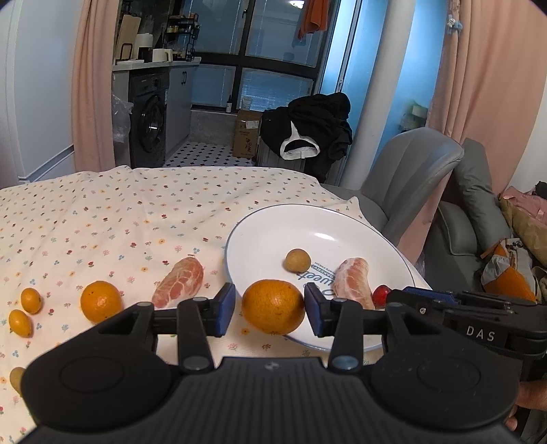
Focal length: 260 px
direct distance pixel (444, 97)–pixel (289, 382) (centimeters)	122.9
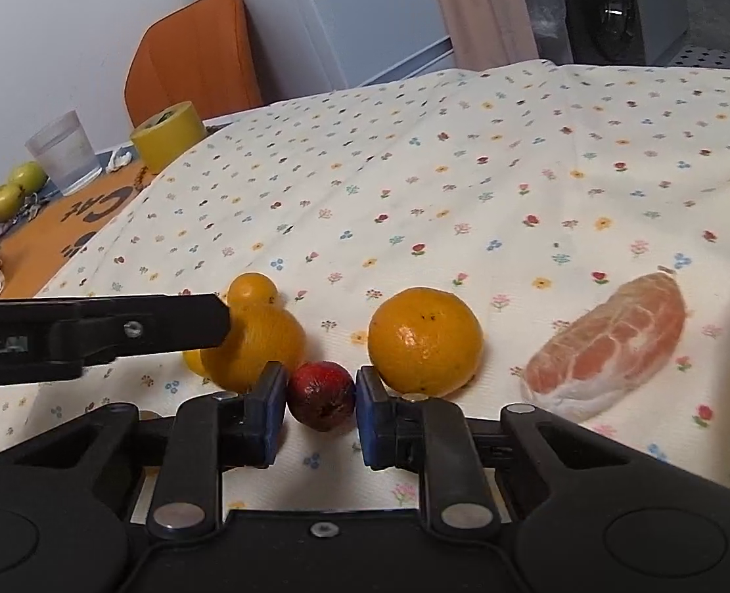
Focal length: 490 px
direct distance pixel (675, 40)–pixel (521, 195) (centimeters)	239.5
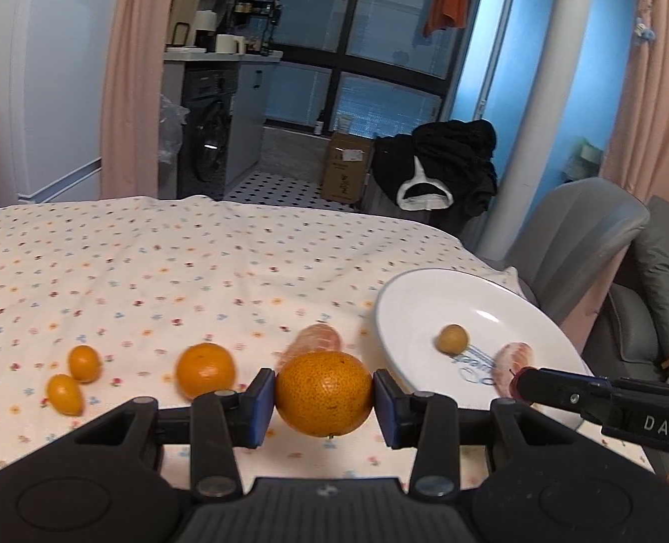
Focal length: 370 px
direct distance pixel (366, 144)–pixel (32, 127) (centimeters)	210.3
